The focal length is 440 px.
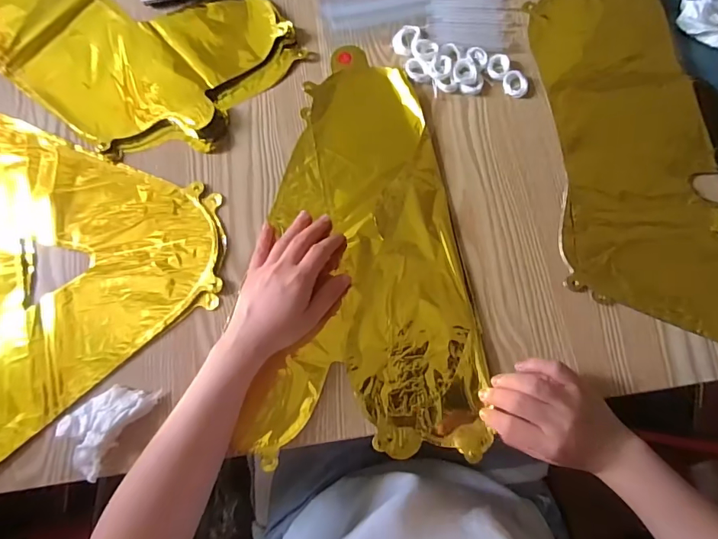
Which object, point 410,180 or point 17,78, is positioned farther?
point 17,78

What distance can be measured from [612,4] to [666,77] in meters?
0.105

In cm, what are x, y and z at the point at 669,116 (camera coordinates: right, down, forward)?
(33.5, -16.5, 44.6)

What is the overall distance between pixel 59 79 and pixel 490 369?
0.567 m

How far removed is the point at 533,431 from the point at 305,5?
0.520 metres

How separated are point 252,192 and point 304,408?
228 millimetres

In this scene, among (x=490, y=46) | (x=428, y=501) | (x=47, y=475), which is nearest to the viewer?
(x=428, y=501)

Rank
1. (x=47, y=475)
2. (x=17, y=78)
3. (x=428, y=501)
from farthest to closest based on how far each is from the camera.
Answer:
(x=17, y=78)
(x=47, y=475)
(x=428, y=501)

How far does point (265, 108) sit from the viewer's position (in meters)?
0.499

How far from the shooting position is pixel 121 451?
433mm

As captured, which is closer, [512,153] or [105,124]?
[512,153]

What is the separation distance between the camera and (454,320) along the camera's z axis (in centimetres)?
41.6

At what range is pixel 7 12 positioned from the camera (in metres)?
0.582

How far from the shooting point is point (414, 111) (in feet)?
1.534

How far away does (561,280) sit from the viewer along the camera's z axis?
422 mm

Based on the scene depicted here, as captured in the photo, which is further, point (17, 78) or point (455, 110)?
point (17, 78)

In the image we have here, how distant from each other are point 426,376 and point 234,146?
31.7 centimetres

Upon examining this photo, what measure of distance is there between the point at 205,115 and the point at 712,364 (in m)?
0.572

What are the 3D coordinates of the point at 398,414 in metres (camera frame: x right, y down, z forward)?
(0.037, 0.134, 0.404)

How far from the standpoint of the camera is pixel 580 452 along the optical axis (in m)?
0.350

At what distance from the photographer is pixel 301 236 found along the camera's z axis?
0.429 metres

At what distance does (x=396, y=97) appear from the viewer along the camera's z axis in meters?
0.475

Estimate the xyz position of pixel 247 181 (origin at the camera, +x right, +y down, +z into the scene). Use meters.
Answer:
(-0.117, -0.094, 0.483)
